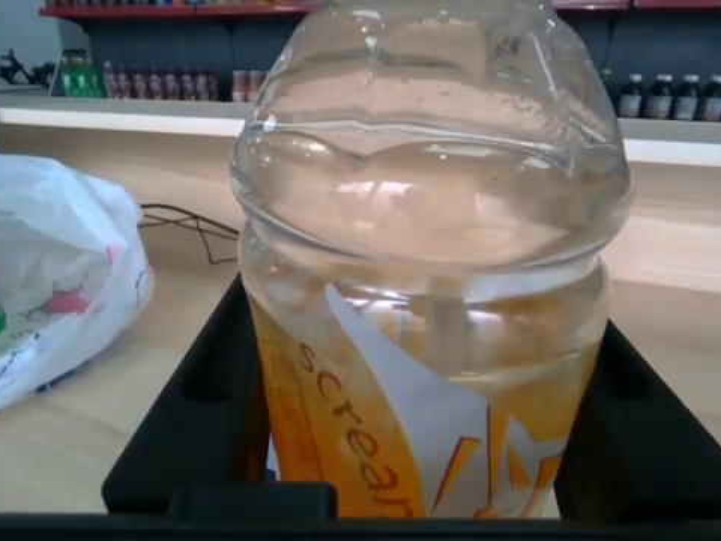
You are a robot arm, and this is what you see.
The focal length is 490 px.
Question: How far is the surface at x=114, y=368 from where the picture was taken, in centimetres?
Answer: I'd say 40.2 cm.

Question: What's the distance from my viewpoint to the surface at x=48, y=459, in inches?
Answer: 12.5 in, roughly.

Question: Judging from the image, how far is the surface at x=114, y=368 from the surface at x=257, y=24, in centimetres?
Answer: About 179.1 cm.

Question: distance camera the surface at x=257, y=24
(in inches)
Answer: Estimated at 73.5 in.

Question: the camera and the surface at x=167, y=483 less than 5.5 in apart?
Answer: yes

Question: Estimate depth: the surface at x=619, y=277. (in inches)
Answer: Its depth is about 21.3 in.

